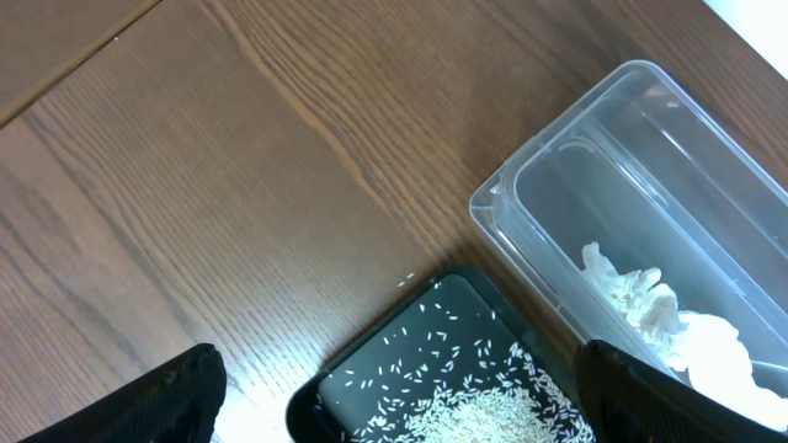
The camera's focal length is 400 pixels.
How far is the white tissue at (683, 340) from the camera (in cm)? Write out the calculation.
True size ≈ 4.9 cm
Opposite edges: (665, 362), (706, 314)
Size in pixels = sqrt((706 - 665)^2 + (362 - 314)^2) = 63 px
Distance = focal length * true size / size in pixels = 400 * 4.9 / 63 = 31.1 cm
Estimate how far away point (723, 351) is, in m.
0.293
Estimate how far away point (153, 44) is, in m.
0.376
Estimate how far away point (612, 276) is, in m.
0.316
